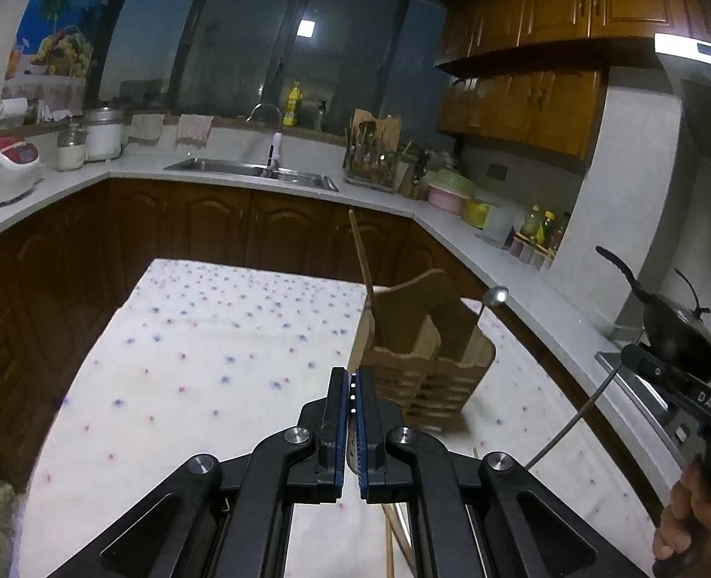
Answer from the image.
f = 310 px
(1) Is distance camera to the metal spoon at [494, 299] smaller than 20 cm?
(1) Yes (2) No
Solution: (2) No
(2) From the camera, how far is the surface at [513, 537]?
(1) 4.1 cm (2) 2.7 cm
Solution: (1) 4.1 cm
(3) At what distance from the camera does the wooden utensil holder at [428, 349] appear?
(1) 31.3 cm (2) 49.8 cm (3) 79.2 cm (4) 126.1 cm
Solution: (1) 31.3 cm
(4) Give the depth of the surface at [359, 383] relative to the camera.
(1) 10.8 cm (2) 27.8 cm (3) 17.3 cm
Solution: (1) 10.8 cm
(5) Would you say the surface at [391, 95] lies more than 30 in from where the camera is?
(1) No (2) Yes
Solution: (2) Yes
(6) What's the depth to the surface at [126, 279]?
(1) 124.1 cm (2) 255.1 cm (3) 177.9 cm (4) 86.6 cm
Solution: (1) 124.1 cm
